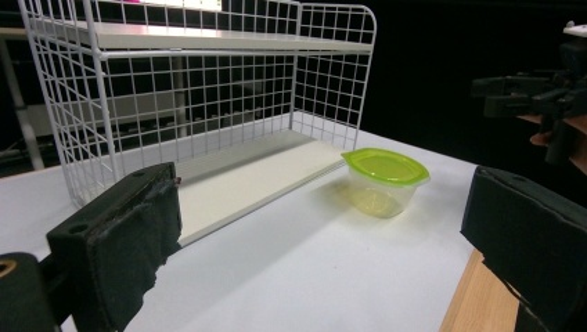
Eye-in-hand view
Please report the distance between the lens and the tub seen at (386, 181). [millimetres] Maybe 352 mm.
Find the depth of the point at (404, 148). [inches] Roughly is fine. Approximately 25 in.
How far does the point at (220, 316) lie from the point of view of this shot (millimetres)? Maybe 240 mm.
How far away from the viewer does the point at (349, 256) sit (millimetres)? Close to 320 mm.
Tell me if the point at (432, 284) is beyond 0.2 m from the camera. yes
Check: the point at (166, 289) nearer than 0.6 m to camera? yes
